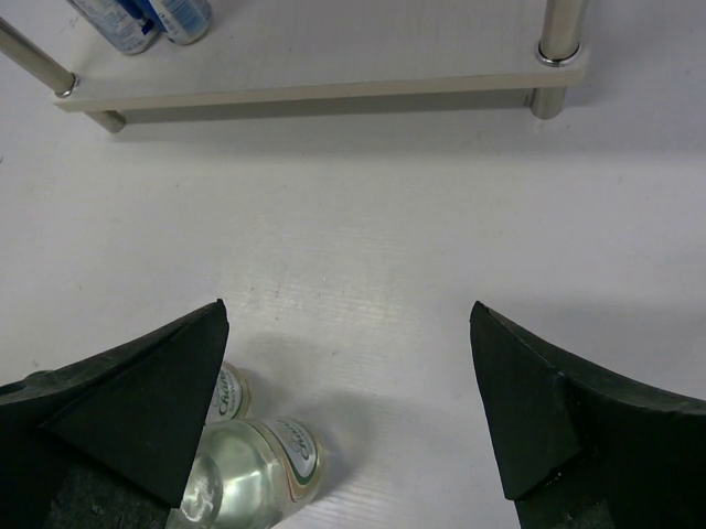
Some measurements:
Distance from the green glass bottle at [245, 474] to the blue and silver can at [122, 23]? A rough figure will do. 401 millimeters.
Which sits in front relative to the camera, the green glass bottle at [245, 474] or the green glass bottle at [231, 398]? The green glass bottle at [245, 474].
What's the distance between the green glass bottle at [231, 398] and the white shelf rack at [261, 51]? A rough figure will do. 291 millimeters.
